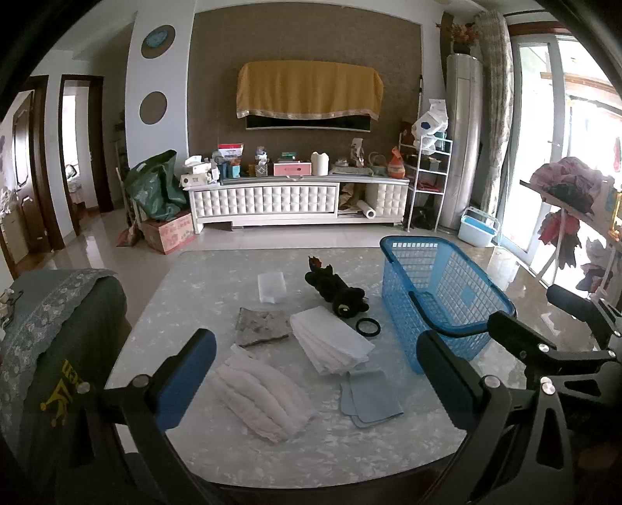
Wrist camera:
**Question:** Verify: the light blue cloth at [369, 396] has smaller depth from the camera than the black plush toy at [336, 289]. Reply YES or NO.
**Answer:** YES

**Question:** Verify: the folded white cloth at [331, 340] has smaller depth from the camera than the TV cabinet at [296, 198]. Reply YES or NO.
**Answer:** YES

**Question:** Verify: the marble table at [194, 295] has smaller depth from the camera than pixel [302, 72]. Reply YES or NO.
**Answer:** YES

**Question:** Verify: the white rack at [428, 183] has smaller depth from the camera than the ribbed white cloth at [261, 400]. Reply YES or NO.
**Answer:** NO

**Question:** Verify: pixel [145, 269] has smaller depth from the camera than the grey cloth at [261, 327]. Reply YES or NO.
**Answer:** NO

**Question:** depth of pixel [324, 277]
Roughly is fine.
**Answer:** 44 centimeters

